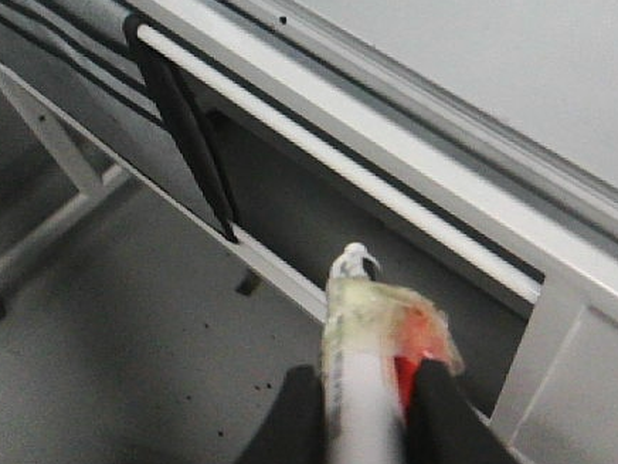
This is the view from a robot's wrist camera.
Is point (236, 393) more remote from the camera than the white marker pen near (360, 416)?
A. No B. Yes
B
